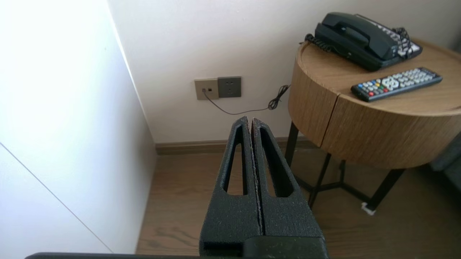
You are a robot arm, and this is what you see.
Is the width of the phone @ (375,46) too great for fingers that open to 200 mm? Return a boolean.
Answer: false
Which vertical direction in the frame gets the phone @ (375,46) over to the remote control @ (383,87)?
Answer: down
